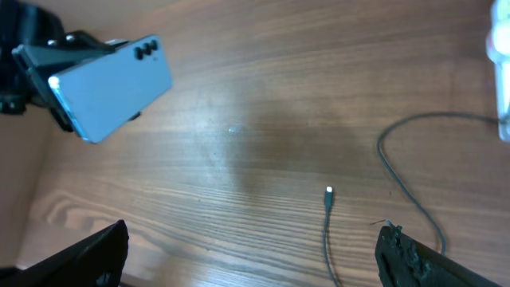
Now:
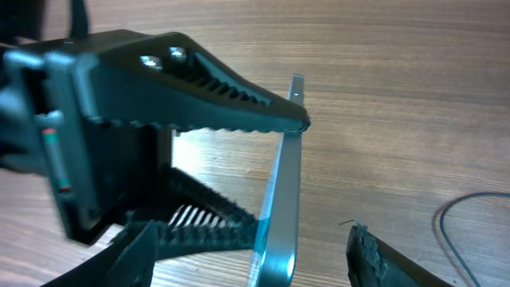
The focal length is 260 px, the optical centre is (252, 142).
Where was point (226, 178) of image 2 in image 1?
[218, 133]
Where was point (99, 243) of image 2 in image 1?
[141, 188]
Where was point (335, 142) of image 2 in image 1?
[295, 93]
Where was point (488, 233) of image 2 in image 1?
[421, 149]
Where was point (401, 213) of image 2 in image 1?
[347, 142]
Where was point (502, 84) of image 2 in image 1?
[442, 15]
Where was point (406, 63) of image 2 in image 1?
[354, 16]
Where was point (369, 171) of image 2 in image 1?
[321, 112]
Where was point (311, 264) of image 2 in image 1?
[276, 189]
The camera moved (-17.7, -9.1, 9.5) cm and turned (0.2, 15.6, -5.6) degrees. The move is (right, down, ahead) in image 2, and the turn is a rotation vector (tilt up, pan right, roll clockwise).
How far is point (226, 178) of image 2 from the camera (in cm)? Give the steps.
In image 1: (218, 133)
Lens distortion: small
With the camera's turn undone = (218, 133) rotated by (-0.2, -15.6, 5.6) degrees = (143, 126)
Shift in x = 143 - 226 = -83 px
Pixels from centre = 143 - 252 = -109 px
Depth = (focal length * move right - pixels from centre * move ahead) / shift = (260 * (-17.7) - (-109) * 9.5) / (-83) = (-4602 - (-1035.5)) / (-83) = -3566.5 / (-83) = 43.0 cm
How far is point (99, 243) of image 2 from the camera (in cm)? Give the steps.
In image 1: (141, 188)
Lens distortion: small
With the camera's turn undone = (141, 188) rotated by (-0.2, -15.6, 5.6) degrees = (38, 180)
Shift in y = 180 - 243 = -63 px
Pixels from centre = 180 - 142 = 38 px
Depth = (focal length * move down - pixels from centre * move ahead) / shift = (260 * (-9.1) - 38 * 9.5) / (-63) = (-2366 - 361) / (-63) = -2727 / (-63) = 43.3 cm
